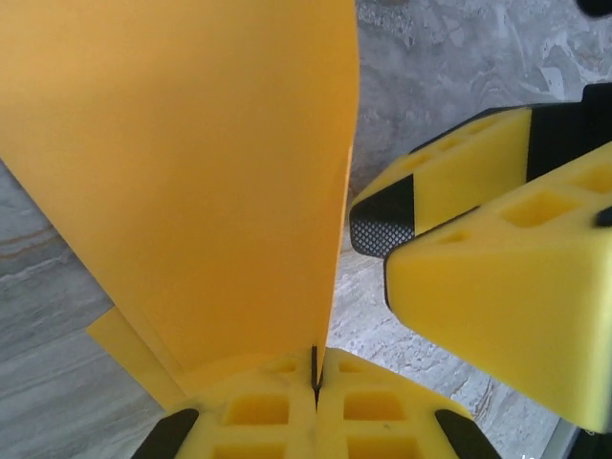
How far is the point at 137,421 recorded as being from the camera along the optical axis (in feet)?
0.302

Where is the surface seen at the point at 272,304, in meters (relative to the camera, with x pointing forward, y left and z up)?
(0.114, 0.012, -0.023)

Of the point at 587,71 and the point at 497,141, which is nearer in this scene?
the point at 497,141

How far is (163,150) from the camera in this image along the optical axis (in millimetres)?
94

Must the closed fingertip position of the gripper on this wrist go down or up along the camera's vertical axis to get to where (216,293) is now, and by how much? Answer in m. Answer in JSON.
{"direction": "up", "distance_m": 0.018}

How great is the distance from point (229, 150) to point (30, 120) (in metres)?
0.046

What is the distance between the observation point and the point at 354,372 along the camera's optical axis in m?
0.076

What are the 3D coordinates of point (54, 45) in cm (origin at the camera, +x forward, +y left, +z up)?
(8.0, 5.5, 4.0)

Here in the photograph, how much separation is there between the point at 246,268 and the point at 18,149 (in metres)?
0.059

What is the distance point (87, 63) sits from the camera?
0.276ft

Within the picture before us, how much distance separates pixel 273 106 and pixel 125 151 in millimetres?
46

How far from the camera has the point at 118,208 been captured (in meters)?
0.088

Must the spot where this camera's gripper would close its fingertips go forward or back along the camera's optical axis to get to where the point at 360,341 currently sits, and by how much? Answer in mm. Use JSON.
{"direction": "forward", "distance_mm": 45}

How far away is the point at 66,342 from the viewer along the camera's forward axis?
83 mm

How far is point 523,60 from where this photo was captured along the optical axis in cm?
21.1

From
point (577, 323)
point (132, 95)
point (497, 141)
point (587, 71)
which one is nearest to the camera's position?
point (577, 323)

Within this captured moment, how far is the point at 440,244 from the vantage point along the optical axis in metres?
0.070

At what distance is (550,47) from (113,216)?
26.9 centimetres

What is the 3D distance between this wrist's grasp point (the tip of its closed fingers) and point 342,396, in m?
0.026

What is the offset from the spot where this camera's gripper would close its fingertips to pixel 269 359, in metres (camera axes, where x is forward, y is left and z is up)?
(0.020, 0.014, -0.004)

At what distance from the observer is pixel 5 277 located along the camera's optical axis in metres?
0.077

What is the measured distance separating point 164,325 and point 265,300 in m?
0.029

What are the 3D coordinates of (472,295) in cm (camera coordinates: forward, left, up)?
(6.5, -2.8, -1.1)

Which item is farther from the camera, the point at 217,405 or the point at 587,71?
the point at 587,71

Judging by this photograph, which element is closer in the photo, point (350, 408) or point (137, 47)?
point (350, 408)

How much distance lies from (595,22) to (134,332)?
365 mm

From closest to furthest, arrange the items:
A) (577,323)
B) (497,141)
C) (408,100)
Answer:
(577,323) → (497,141) → (408,100)
